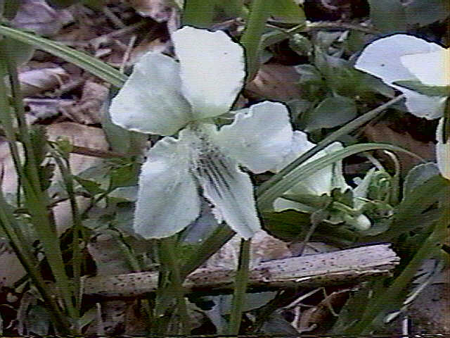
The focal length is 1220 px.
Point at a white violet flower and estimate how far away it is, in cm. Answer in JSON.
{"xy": [199, 136], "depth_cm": 15.5}
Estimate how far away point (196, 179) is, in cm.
15.4
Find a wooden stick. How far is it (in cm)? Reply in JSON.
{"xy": [261, 274], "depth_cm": 19.7}
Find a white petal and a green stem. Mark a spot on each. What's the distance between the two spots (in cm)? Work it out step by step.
White petal: pixel (166, 191), depth ≈ 15.1 cm
Green stem: pixel (278, 177), depth ≈ 17.0 cm
Gap in the image plane ≈ 1.5 cm
Depth gap = 17.0 - 15.1 = 1.9 cm
Straight-line distance = √(gap in the image plane² + depth gap²) = √(1.5² + 1.9²) = 2.4 cm
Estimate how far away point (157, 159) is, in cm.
15.0
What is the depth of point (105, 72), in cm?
15.7
